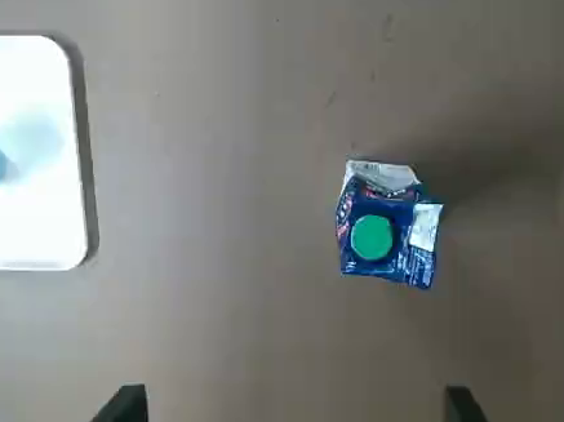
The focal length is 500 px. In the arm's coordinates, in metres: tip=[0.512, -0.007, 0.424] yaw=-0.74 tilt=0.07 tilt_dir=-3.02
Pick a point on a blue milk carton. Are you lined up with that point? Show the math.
Blue milk carton: pixel (387, 227)
Where the gripper would land: (336, 207)
Offset right in the image ≈ 0.044 m
Offset up in the image ≈ 0.007 m, ignoring height (the point only appears below the landing spot because of the viewpoint)
Image right, in the arm's axes = (cos(yaw), sin(yaw)) = (cos(-0.74), sin(-0.74)) = (0.738, -0.674)
Image up, in the arm's axes = (-sin(yaw), cos(yaw)) = (0.674, 0.738)
Move = offset right · image right + offset up · image up = 0.044 · (0.738, -0.674) + 0.007 · (0.674, 0.738) = (0.037, -0.024) m
New position = tip + move = (0.512, -0.007) + (0.037, -0.024) = (0.549, -0.031) m
Distance to move = √(0.037² + (-0.024)²) = 0.044 m
Lined up (within 0.02 m)? 0.044 ≥ 0.02, so no
